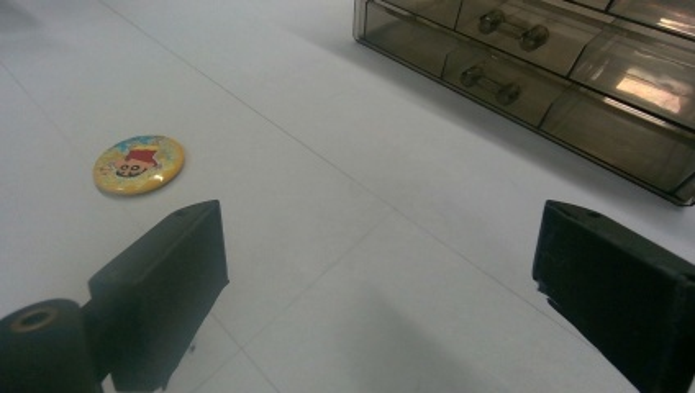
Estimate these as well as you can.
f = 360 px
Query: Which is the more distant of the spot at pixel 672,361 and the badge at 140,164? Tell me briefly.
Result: That would be the badge at 140,164.
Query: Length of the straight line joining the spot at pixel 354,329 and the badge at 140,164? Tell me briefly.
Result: Roughly 136mm in a straight line.
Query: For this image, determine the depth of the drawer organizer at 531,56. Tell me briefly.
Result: About 192mm.
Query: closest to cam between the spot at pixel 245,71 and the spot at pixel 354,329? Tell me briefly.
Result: Looks like the spot at pixel 354,329.
